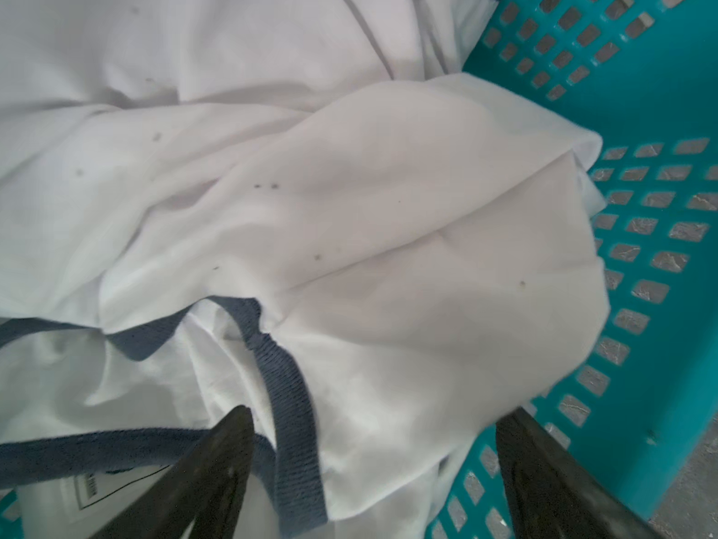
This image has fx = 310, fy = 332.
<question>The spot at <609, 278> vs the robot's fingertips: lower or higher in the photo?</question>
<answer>Higher</answer>
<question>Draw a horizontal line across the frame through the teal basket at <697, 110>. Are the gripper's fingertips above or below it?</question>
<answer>Below</answer>
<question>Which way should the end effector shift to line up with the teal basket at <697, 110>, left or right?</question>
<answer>Right</answer>
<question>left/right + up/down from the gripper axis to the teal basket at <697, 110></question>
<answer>Right by 0.111 metres and up by 0.083 metres</answer>
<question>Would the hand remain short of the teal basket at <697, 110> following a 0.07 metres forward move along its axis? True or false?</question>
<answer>False</answer>
